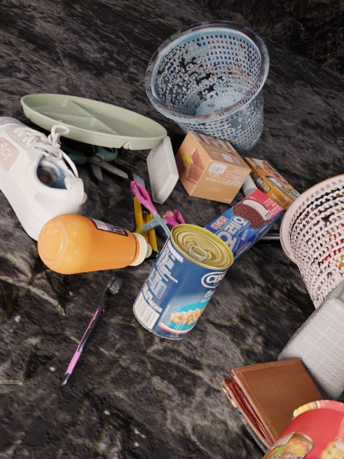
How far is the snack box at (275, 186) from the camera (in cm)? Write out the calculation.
Opposite edges: (244, 157), (292, 202)
Real size across the view ≈ 13.6 cm
Size in pixels = √((292 - 244)² + (202 - 157)²) = 66 px
Focal length ≈ 580 px
Distance from the camera = focal length × real size / size in pixels = 580 × 13.6 / 66 = 119.5 cm
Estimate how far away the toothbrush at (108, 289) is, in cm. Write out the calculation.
Opposite edges: (121, 278), (61, 384)
Real size across the view ≈ 12.6 cm
Size in pixels = √((121 - 61)² + (384 - 278)²) = 122 px
Distance from the camera = focal length × real size / size in pixels = 580 × 12.6 / 122 = 59.9 cm
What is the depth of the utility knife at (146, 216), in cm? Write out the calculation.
Opposite edges: (132, 174), (152, 258)
Real size across the view ≈ 12.5 cm
Size in pixels = √((152 - 132)² + (258 - 174)²) = 86 px
Distance from the camera = focal length × real size / size in pixels = 580 × 12.5 / 86 = 84.3 cm
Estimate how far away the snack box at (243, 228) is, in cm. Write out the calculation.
Opposite edges: (223, 241), (270, 199)
Real size across the view ≈ 9.3 cm
Size in pixels = √((270 - 223)² + (241 - 199)²) = 63 px
Distance from the camera = focal length × real size / size in pixels = 580 × 9.3 / 63 = 85.6 cm
